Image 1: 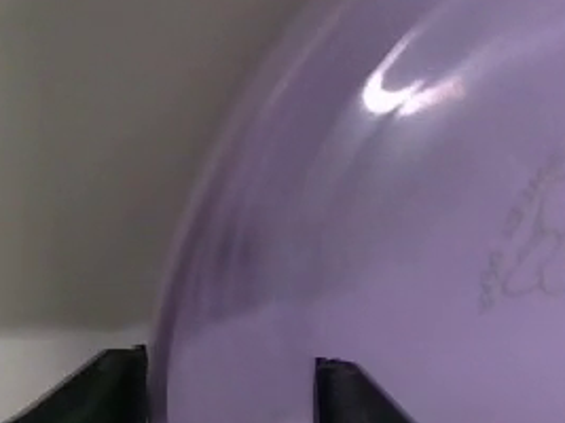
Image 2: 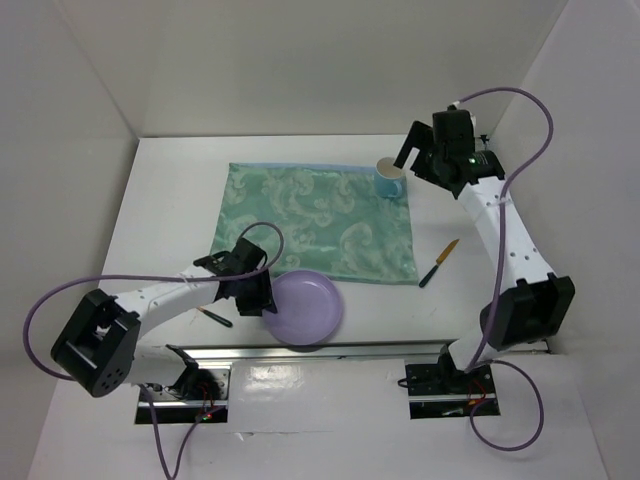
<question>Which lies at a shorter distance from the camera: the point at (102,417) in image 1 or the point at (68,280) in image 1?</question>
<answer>The point at (102,417) in image 1.</answer>
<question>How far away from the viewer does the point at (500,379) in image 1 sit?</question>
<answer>193 millimetres.</answer>
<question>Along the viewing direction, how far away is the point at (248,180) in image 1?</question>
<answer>138 millimetres.</answer>
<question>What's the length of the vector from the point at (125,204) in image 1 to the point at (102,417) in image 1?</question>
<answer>37 millimetres.</answer>
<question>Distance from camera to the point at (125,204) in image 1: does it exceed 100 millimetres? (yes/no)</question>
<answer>Yes.</answer>
